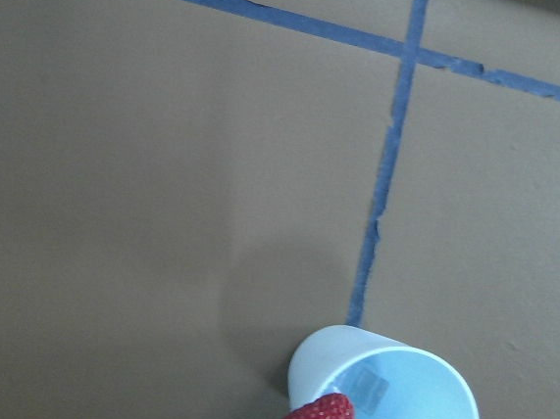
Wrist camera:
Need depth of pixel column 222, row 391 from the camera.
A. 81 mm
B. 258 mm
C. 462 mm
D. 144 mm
B
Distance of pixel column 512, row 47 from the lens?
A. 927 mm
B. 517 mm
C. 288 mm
C
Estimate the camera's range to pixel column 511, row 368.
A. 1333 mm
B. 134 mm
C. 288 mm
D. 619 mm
C
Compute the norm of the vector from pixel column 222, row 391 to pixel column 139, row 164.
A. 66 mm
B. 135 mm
B
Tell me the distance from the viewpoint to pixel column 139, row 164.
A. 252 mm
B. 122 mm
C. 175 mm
A
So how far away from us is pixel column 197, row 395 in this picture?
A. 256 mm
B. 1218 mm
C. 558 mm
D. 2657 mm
A
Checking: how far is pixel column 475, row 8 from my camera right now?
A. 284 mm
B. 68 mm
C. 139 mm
A
